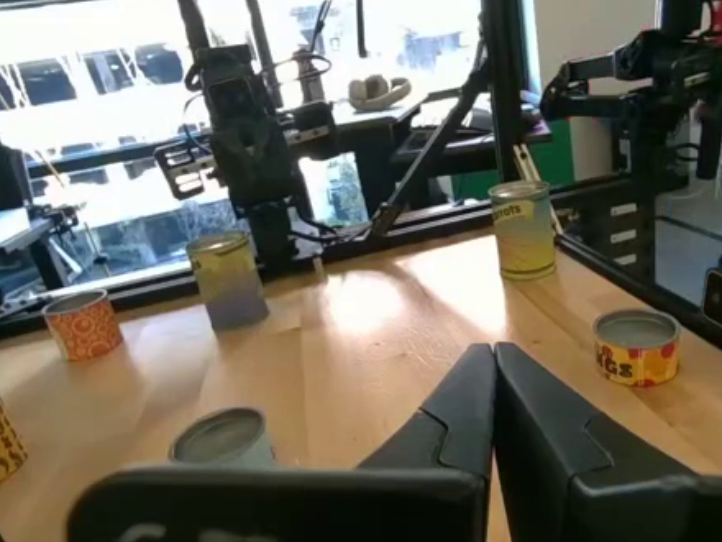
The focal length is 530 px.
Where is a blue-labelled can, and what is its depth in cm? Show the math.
Position in the image: (222, 252)
Opposite edges: (199, 288), (256, 272)
Apparent size = √((256 − 199)² + (288 − 272)²) = 59 px
Real size ≈ 6.3 cm
Depth = focal length × real size / apparent size = 530 × 6.3 / 59 = 56.6 cm
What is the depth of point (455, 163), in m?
1.137
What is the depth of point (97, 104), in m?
2.945
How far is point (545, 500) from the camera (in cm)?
6.8
